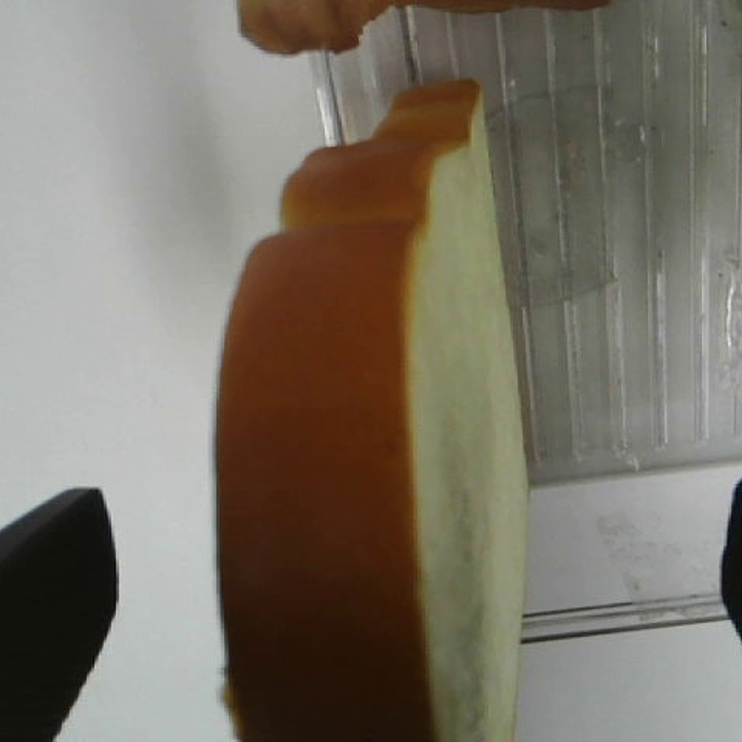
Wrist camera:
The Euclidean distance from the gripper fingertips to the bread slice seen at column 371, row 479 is six centimetres.
